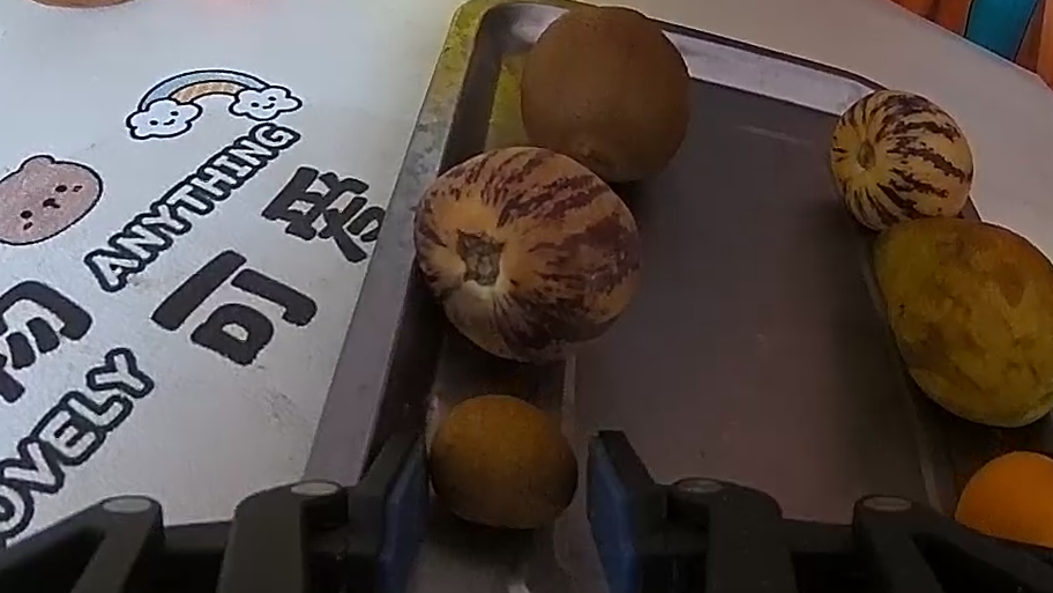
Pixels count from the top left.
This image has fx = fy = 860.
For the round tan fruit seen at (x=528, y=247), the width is 48 mm.
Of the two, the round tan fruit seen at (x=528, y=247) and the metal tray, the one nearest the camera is the round tan fruit.
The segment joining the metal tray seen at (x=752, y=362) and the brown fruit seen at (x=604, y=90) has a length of 92 mm.
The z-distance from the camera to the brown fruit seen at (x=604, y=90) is 256 mm.
